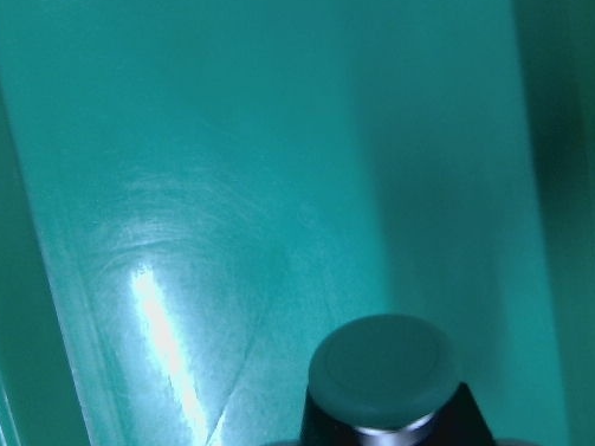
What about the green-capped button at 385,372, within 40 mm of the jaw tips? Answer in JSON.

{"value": true}

